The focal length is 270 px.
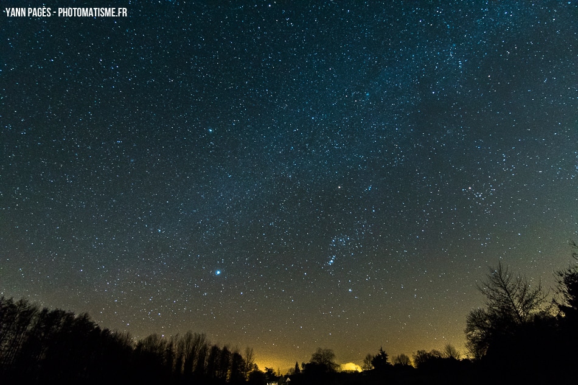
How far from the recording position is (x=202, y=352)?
244ft

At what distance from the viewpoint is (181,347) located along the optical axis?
240 feet

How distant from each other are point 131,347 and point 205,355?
19.4 meters

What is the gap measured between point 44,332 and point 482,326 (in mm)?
62243

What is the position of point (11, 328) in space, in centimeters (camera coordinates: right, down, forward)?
(-4257, 2089, 4112)

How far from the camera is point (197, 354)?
2889 inches

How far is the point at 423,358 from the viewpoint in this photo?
242 ft

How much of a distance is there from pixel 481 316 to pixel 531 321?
14.0ft

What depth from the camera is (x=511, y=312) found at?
2122 cm

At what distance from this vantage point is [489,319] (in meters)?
22.5

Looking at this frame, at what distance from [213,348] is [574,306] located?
81.5m

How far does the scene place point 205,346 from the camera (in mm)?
76438

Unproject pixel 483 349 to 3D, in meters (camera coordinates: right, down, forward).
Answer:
(19.65, 15.81, 27.03)

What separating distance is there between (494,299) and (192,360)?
2931 inches

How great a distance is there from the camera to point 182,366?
7094 cm

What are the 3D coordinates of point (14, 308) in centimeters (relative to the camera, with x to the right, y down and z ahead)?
(-4227, 1779, 4128)

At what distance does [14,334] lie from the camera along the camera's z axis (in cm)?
4141
